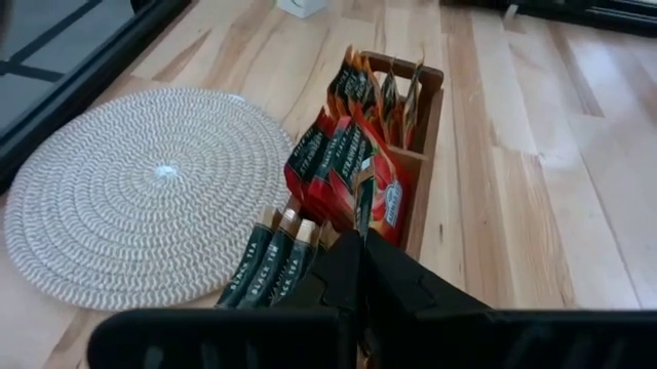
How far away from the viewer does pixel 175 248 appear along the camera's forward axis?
0.209 meters

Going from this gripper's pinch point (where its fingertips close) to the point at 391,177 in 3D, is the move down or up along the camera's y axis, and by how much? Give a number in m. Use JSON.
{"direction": "up", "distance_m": 0.025}

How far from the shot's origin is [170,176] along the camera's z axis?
24.2cm

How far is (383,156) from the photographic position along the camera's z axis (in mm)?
211

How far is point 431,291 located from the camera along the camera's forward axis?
0.212 ft

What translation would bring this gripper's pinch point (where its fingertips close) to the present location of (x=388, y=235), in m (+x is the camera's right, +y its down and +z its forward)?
(0.024, 0.009, 0.087)

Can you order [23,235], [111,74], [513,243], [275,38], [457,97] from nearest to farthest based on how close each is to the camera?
[23,235] → [513,243] → [111,74] → [457,97] → [275,38]

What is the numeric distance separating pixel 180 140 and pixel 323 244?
0.170 meters

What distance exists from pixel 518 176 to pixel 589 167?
77mm

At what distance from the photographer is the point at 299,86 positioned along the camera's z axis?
1.090 feet

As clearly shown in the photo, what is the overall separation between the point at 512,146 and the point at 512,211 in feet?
0.262

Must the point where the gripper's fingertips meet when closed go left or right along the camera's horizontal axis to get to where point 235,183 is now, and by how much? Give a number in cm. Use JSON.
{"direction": "left", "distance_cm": 8.0}

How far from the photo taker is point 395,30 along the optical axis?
420mm

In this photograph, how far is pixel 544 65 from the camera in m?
0.404

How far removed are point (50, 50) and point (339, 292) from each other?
7.245 ft

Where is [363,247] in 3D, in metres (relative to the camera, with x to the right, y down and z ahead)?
(0.009, 0.016, 0.090)

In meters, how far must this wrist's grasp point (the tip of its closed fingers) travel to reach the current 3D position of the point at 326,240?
0.051

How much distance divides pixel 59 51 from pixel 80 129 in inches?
74.78

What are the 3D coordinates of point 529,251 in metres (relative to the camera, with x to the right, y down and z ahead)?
(0.146, 0.047, 0.243)

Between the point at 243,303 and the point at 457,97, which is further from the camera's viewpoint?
the point at 457,97

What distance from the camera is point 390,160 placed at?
220 millimetres

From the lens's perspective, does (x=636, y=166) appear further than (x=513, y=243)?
Yes

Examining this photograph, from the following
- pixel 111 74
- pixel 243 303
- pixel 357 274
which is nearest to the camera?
pixel 357 274

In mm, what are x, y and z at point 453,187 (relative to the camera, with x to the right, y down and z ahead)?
(101, 0, 273)

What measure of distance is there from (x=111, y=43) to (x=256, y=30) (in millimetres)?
150

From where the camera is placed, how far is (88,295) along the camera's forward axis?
0.609 ft

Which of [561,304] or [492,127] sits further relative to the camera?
[492,127]
